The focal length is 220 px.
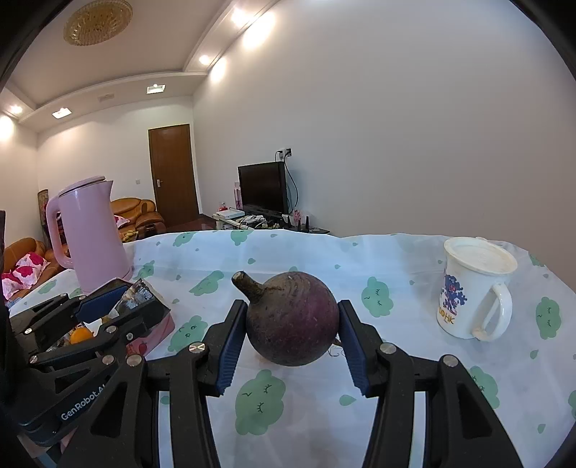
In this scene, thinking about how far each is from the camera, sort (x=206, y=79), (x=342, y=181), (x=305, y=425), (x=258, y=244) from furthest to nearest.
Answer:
1. (x=206, y=79)
2. (x=342, y=181)
3. (x=258, y=244)
4. (x=305, y=425)

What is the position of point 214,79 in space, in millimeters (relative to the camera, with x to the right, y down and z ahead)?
(-1169, -2591, 2512)

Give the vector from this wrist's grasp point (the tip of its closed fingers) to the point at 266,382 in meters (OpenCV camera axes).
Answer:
(-0.023, 0.087, 0.047)

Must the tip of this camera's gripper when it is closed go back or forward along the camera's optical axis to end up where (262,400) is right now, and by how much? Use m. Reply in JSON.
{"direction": "forward", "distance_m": 0.028}

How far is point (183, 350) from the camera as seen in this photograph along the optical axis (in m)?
0.072

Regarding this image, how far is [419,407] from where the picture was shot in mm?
126

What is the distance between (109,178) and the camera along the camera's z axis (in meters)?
2.907

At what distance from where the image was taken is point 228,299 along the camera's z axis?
309mm

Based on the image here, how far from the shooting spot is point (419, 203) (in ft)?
3.424

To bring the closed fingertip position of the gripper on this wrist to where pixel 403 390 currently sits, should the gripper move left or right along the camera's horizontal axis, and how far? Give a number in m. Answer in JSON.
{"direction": "right", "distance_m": 0.034}

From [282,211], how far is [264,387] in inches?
67.46

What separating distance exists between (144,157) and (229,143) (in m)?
2.146

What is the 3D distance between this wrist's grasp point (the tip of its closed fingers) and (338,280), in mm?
199

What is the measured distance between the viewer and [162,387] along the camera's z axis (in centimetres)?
6.0

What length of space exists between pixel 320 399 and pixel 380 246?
0.242 meters

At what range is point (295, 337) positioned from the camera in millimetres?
90

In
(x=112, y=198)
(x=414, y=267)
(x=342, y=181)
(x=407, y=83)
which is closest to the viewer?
(x=414, y=267)

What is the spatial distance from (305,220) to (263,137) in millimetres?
998

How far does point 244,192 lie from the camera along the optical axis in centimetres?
223.1

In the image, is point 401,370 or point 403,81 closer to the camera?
point 401,370

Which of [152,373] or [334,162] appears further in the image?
[334,162]

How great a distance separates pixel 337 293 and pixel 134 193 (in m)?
4.394

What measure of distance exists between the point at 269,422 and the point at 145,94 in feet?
15.600

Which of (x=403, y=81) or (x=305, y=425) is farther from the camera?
(x=403, y=81)

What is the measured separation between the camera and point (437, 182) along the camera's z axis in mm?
927

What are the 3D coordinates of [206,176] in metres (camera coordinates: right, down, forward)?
(-1.482, -1.246, 3.528)

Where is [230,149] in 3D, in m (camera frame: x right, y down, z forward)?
(-0.768, -1.268, 2.562)
